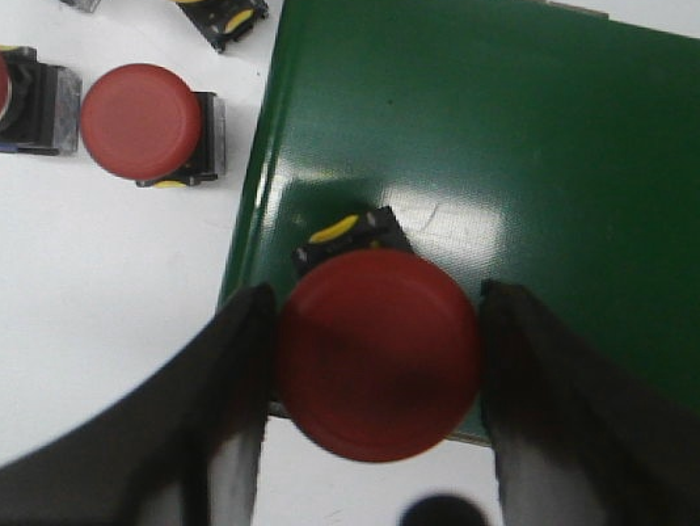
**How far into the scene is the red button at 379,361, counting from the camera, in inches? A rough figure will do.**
roughly 5 in

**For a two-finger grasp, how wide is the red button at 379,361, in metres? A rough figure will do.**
roughly 0.04 m

